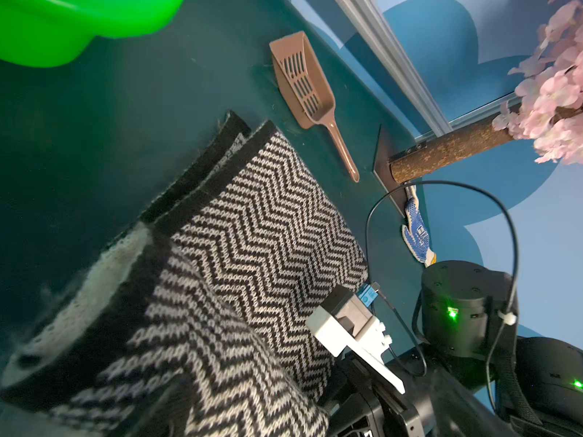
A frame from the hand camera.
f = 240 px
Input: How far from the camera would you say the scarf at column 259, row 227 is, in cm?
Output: About 22.7 centimetres.
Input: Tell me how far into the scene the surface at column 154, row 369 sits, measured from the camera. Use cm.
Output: About 12.1 centimetres.
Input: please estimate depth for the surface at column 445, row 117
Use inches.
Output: 21.8 inches.
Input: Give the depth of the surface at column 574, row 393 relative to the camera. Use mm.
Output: About 157 millimetres from the camera.
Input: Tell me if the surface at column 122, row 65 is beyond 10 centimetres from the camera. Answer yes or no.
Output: Yes
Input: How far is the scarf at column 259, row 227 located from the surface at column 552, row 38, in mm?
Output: Roughly 432 millimetres in a straight line.
